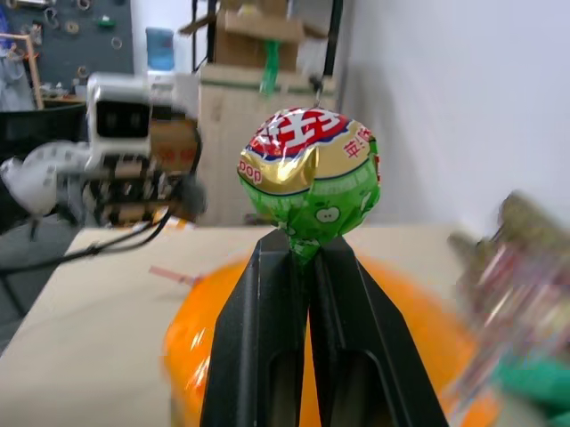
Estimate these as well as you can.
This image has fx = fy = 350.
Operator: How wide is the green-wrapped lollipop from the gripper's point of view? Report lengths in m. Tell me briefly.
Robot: Looks like 0.029 m.
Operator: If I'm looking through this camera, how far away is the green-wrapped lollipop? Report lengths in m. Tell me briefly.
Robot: 0.067 m or so.
